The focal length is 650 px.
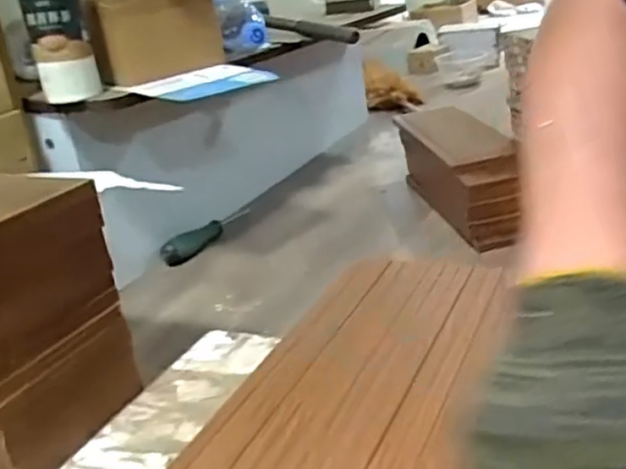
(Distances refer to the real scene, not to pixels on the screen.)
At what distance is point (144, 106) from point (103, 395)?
360 millimetres

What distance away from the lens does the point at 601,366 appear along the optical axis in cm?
24.1

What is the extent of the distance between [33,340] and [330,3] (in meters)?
0.950

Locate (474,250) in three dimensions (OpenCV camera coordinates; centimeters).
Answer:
(20.3, 2.0, 81.0)

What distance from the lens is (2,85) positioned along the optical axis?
0.731 metres

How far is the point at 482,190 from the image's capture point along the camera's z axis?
0.790 m

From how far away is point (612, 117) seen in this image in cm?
31.7

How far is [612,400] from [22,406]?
36.1cm

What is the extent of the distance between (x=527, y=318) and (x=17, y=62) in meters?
0.782

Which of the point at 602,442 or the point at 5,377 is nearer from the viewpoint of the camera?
the point at 602,442

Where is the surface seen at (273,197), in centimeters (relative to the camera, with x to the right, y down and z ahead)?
(-6.2, -6.0, 105.6)

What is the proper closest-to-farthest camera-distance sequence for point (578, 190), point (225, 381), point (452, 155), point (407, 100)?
point (578, 190) → point (225, 381) → point (452, 155) → point (407, 100)

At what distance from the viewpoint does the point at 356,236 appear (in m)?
0.924

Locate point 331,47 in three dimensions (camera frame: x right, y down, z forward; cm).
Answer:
(3.2, -33.1, 114.1)

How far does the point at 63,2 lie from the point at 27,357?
0.411m

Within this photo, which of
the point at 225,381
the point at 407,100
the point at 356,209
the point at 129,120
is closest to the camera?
the point at 225,381

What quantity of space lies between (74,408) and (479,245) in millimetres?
508

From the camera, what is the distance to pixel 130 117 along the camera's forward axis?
2.483 ft

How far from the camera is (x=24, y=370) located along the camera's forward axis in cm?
43.6

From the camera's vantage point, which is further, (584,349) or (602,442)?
(584,349)

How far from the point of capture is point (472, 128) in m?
0.919

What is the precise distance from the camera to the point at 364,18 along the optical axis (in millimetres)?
1177

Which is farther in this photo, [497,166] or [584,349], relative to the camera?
[497,166]
